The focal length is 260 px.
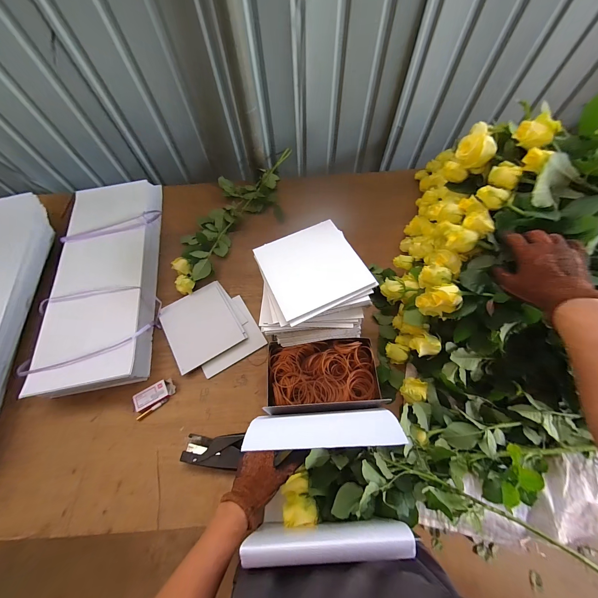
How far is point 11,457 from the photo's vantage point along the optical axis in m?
0.546

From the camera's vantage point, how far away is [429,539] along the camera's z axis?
1067 millimetres

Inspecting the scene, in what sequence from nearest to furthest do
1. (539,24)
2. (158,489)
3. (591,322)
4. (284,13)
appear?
1. (591,322)
2. (158,489)
3. (284,13)
4. (539,24)

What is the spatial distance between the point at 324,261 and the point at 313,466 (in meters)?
0.347

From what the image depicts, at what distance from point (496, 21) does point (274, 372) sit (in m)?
1.084

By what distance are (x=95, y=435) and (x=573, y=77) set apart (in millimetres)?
1683

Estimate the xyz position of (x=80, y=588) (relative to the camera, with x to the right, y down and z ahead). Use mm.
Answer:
(-960, 1271, 1127)

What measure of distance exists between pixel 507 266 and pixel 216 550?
603 millimetres

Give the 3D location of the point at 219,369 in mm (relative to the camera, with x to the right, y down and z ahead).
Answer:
(-184, 163, 591)

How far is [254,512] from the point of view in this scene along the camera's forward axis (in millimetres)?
376

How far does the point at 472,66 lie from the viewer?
2.559 feet

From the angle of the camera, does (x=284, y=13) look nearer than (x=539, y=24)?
Yes

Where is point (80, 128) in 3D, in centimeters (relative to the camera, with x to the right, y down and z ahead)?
(-70.5, -55.1, 83.0)

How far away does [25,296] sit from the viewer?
63.5 centimetres

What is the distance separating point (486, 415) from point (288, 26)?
1.003 meters

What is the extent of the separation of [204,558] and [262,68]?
1.075m

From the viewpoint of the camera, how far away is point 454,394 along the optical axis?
0.526 meters

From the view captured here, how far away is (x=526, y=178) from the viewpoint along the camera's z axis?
1.420 feet

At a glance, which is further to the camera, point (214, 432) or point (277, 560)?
point (214, 432)

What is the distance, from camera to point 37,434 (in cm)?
56.0

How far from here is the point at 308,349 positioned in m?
0.523

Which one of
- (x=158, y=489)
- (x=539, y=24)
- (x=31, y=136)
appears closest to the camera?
(x=158, y=489)

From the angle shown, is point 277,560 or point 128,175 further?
point 128,175
